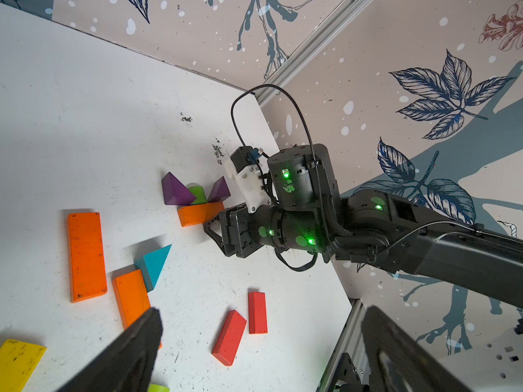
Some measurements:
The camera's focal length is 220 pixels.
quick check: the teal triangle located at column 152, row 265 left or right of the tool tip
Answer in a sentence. To center on the teal triangle located at column 152, row 265, the arm must translate left.
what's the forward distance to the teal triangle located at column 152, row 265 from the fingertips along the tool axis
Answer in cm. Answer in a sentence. The along-axis distance from the fingertips to the teal triangle located at column 152, row 265 works out to 14.3 centimetres.
